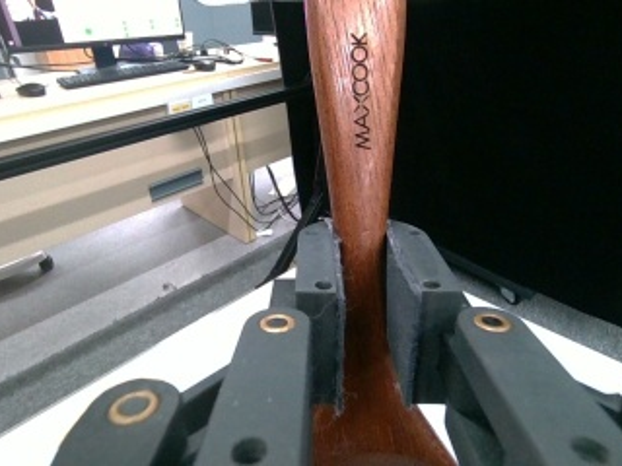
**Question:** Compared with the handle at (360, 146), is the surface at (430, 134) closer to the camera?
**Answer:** no

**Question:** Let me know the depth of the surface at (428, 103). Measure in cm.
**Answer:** Maybe 116.9cm.

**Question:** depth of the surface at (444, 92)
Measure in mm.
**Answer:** About 1117mm from the camera.

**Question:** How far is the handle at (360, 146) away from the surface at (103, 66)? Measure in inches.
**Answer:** Looks like 69.5in.

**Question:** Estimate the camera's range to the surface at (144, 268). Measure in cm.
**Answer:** Close to 170.6cm.

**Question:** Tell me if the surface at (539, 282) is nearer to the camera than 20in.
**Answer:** no

